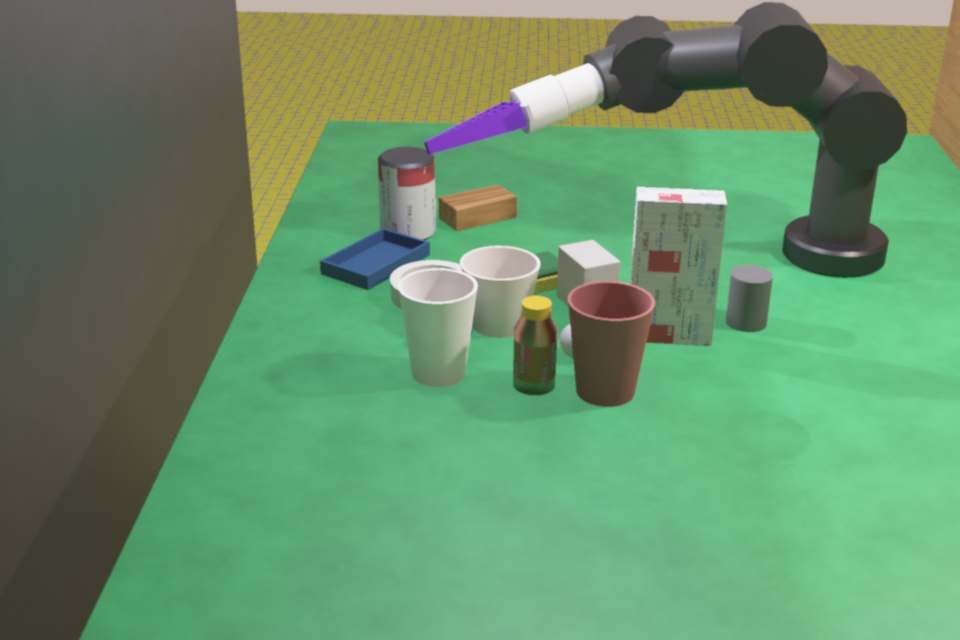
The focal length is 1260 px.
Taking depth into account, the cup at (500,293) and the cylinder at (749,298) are 0.3 metres apart.
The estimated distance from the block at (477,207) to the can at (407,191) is 0.1 metres.
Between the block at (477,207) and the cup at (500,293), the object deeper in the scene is the block.
